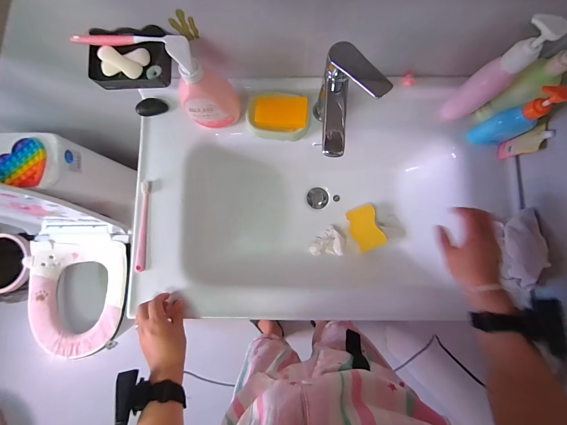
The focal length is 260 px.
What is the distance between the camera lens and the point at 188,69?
14.73 inches

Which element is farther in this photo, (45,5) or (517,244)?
(45,5)

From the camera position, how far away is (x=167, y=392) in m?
0.41

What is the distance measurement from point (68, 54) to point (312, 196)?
0.70 meters

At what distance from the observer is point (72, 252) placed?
3.342 feet

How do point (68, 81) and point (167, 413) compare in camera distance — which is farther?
point (68, 81)

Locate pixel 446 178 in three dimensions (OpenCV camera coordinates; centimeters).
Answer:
(37.7, -7.8, 60.8)

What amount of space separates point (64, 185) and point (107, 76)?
402 millimetres

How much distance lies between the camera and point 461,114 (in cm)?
54.0

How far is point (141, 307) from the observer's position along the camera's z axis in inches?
19.10

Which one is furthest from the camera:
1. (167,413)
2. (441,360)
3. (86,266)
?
(86,266)

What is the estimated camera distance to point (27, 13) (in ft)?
1.83

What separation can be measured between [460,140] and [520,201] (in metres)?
0.18

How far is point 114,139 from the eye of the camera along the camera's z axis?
0.81m

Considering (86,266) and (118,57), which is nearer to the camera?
(118,57)

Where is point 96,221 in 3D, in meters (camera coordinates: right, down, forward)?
(-0.683, 0.033, 0.960)

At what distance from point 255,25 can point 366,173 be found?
40.8cm

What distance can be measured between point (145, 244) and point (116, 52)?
35.8 cm

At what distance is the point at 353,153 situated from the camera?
0.66m

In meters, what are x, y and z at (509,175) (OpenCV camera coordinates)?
(0.476, -0.079, 0.554)

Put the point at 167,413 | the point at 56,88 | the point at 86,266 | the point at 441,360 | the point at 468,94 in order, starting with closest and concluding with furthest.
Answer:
the point at 167,413, the point at 468,94, the point at 56,88, the point at 441,360, the point at 86,266

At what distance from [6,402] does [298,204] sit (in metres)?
1.97

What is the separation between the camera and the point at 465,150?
1.860 feet
